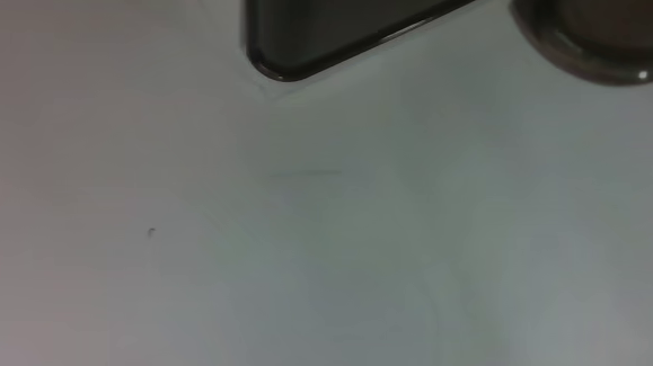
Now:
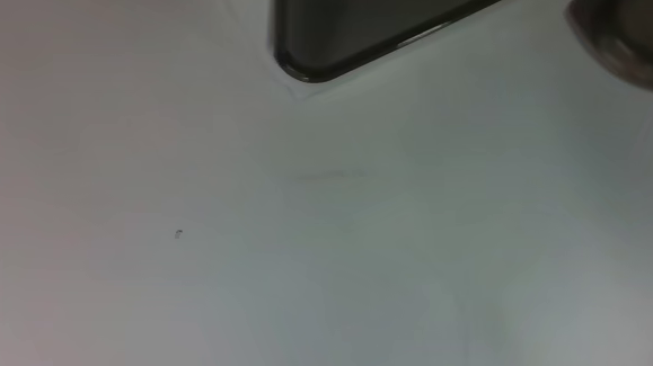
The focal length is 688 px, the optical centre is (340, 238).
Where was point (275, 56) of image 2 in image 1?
[248, 56]
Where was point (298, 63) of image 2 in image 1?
[271, 62]
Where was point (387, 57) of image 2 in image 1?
[361, 57]
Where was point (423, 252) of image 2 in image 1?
[398, 251]
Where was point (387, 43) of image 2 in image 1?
[361, 42]
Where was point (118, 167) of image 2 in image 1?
[92, 167]
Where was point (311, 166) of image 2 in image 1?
[286, 165]
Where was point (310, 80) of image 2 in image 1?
[284, 79]
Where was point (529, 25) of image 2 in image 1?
[502, 24]
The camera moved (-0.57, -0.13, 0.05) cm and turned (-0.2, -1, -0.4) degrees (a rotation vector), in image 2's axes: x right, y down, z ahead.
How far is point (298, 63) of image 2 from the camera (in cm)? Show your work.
Same point in image 1: (271, 62)
Lens distortion: small
Corrected for the turn = (271, 62) rotated by (0.2, 1, 0.4) degrees = (284, 59)
Parallax in x = 284 - 298 = -14 px
Pixels from centre = 284 - 340 = -56 px
Depth = (focal length * move right - pixels from centre * move ahead) / parallax = (688 * (-0.57) - (-56) * 0.05) / (-14) = (-392.16 - (-2.8)) / (-14) = -389.36 / (-14) = 27.8 cm
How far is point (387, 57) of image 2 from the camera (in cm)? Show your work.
Same point in image 1: (361, 57)
Lens distortion: small
Corrected for the turn = (361, 57) rotated by (0.2, 1, 0.4) degrees = (374, 54)
Parallax in x = 374 - 387 = -13 px
Pixels from centre = 374 - 340 = 34 px
Depth = (focal length * move right - pixels from centre * move ahead) / parallax = (688 * (-0.57) - 34 * 0.05) / (-13) = (-392.16 - 1.7) / (-13) = -393.86 / (-13) = 30.3 cm
